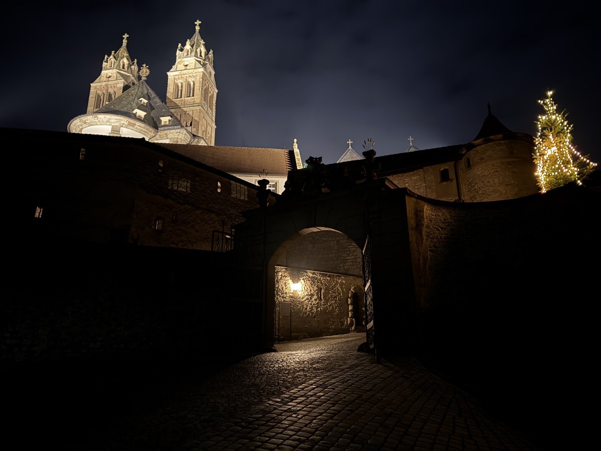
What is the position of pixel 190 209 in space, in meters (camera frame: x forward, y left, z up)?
(22.61, 7.25, 1.03)

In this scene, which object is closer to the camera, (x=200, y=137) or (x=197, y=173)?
(x=197, y=173)

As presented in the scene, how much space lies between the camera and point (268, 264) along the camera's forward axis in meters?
12.2

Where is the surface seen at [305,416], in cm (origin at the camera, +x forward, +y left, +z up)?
(464, -6, -257)

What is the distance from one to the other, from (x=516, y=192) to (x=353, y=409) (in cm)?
2246

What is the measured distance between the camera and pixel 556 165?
70.0ft

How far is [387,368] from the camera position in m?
7.36

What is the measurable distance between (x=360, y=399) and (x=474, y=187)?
874 inches

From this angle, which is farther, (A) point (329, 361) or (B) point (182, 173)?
(B) point (182, 173)

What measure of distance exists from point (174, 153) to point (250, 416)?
2022 cm

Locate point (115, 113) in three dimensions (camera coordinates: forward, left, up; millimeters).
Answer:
(47062, 25287, 15252)

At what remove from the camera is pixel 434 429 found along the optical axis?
447 centimetres

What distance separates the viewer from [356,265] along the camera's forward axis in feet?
78.0

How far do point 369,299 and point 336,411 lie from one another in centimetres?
512

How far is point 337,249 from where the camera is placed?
24.8 m

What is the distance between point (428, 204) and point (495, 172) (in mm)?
14554

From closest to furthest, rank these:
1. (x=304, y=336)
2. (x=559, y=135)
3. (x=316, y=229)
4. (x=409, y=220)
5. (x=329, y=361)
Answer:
(x=329, y=361), (x=409, y=220), (x=316, y=229), (x=304, y=336), (x=559, y=135)

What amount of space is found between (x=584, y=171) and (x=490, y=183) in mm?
5160

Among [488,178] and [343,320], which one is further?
[488,178]

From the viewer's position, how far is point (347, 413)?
4.69 metres

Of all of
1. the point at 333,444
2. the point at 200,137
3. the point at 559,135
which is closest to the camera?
the point at 333,444

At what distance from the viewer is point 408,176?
88.5 feet

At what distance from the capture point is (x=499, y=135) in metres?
23.0
